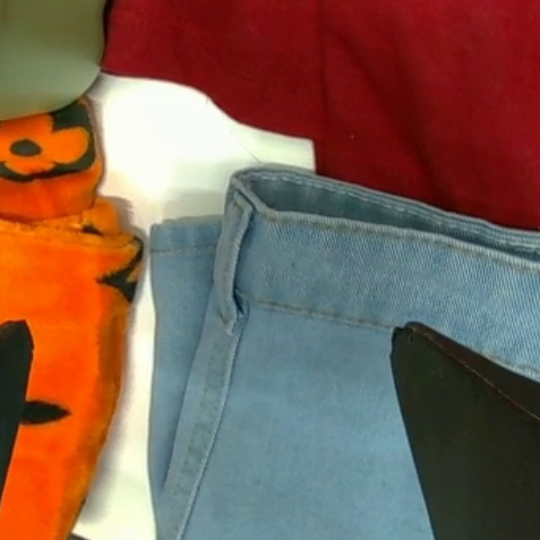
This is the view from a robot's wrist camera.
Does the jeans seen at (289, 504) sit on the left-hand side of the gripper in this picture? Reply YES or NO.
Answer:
NO
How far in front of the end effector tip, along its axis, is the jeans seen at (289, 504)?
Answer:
10mm forward.
